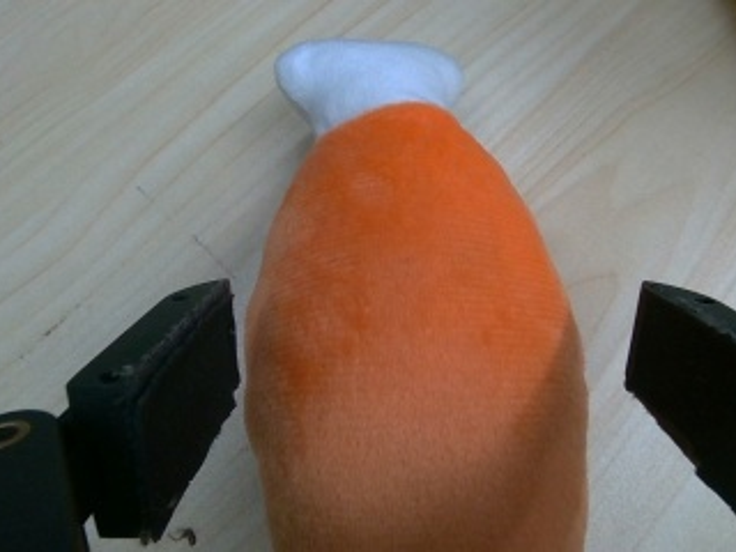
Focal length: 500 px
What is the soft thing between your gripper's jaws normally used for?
Playing or cuddling
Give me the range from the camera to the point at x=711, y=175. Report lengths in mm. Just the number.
153
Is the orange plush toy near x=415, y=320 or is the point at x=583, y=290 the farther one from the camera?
point at x=583, y=290
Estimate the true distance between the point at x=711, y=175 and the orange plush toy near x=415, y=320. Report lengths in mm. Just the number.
124
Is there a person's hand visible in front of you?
No, there is no hand in view.
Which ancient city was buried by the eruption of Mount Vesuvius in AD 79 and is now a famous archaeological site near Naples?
Pompeii
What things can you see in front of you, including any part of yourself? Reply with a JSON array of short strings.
["orange plush toy with a white end", "pale wood-grain surface", "two black gripper jaws"]
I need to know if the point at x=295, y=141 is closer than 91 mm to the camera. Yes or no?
no
